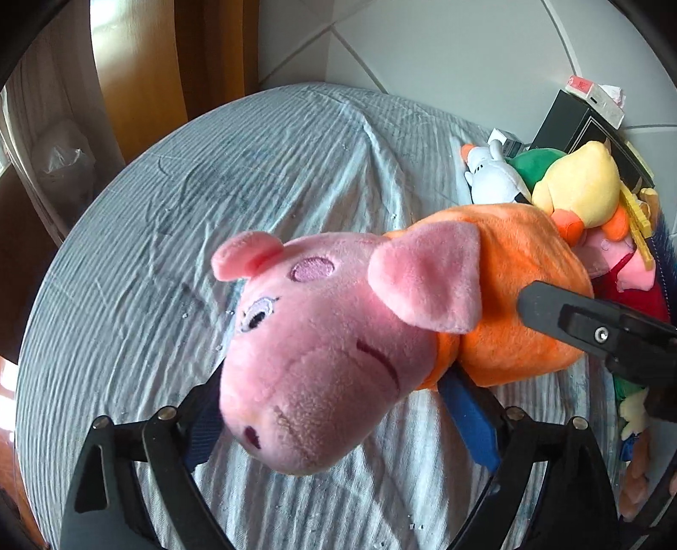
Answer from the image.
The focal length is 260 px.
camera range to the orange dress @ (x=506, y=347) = 8.7 cm.
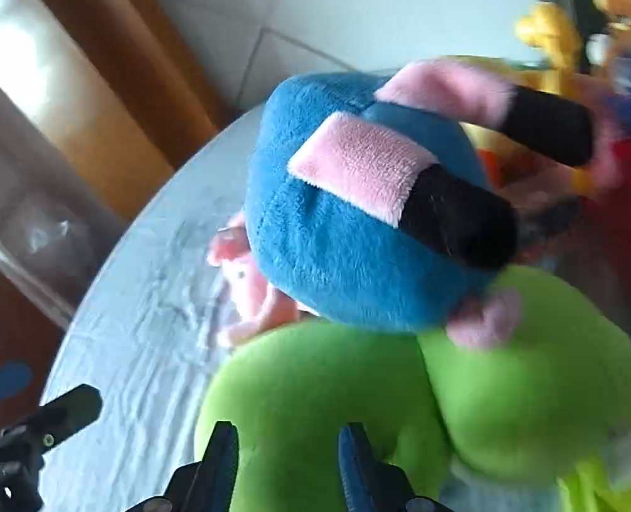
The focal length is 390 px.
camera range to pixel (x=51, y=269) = 102.8 cm.
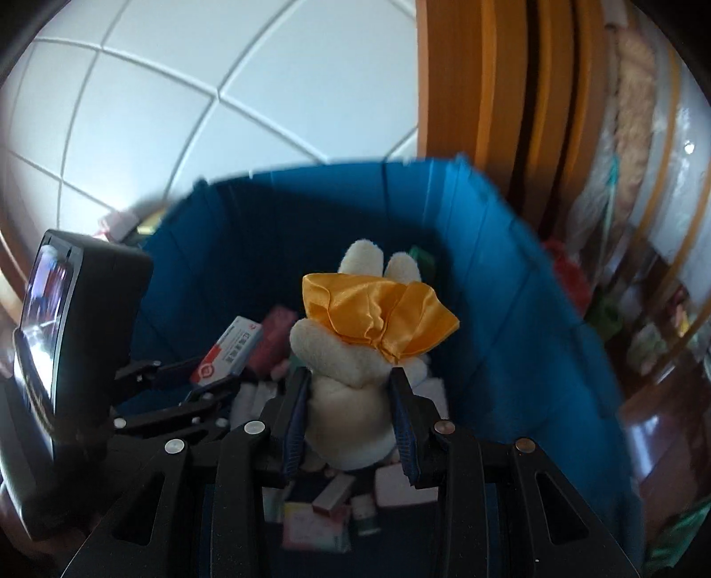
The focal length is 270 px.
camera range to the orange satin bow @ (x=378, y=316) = 11.8 cm.
